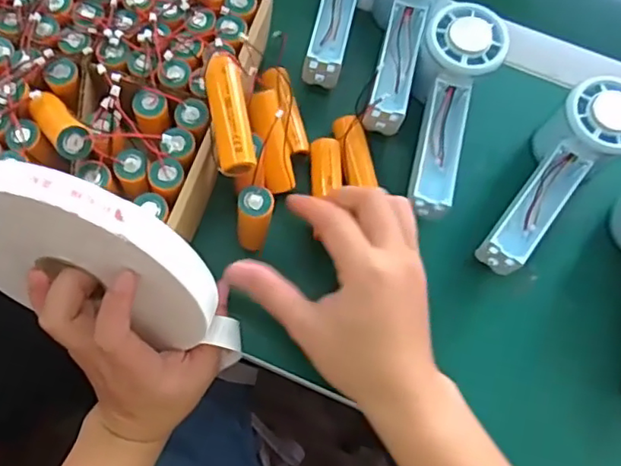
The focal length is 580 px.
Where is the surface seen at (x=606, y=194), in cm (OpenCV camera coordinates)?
(21.6, -2.8, 45.5)

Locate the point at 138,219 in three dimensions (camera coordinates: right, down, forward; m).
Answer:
(-0.087, -0.007, 0.284)

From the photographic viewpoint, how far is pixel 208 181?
389 millimetres

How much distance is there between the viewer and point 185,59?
14.65 inches

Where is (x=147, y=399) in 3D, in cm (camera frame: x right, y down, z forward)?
(-10.4, 10.5, 35.7)

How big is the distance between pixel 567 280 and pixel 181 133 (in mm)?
293

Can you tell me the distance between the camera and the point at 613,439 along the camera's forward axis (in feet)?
1.35

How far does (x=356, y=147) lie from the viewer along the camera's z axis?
431 mm

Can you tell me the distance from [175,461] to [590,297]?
0.37 meters

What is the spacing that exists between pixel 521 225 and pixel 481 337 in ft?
0.28

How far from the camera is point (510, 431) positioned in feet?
1.38

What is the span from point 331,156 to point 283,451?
641 mm

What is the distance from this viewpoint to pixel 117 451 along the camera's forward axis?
376mm

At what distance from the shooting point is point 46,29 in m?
0.37

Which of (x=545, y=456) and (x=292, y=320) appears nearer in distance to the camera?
(x=292, y=320)

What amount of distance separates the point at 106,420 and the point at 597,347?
1.128 feet

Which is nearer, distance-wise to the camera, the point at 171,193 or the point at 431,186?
the point at 171,193

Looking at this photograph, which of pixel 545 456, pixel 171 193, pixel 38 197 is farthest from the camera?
pixel 545 456

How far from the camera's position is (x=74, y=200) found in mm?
271

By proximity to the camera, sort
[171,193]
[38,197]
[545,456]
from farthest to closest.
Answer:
[545,456], [171,193], [38,197]

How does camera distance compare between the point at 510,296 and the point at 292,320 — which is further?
the point at 510,296

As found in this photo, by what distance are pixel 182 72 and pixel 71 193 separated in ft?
0.44

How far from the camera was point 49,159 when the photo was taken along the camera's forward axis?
1.137 ft
